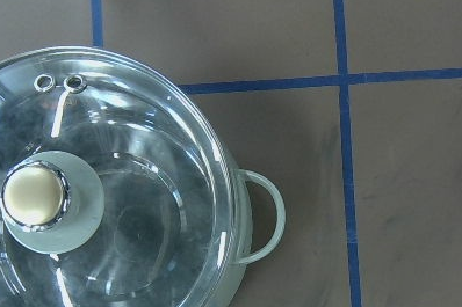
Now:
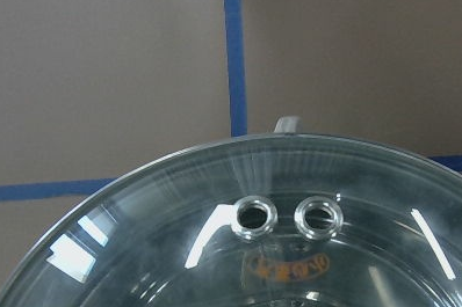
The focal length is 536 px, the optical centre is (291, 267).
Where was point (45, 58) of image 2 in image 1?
out of view
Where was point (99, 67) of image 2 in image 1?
[15, 27]
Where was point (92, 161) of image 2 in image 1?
hidden
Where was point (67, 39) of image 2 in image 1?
out of view
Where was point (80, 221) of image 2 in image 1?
out of view
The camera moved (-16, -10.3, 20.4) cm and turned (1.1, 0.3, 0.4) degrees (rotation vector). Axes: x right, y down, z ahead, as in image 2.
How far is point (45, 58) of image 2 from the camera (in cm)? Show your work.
Same point in image 1: out of view, so can't triangulate
Depth ~ 33.0 cm
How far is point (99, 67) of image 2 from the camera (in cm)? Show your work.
Same point in image 1: (15, 27)
Lens distortion: small
Corrected for the turn = (15, 27) rotated by (-1.1, -0.3, -0.4) degrees = (12, 41)
Disparity in x = 12 - 99 = -87 px
Pixels from centre = 12 - 291 = -279 px
Depth = (focal length * move right - pixels from centre * move ahead) / disparity = (536 * (-16) - (-279) * 20.4) / (-87) = (-8576 - (-5691.6)) / (-87) = -2884.4 / (-87) = 33.2 cm
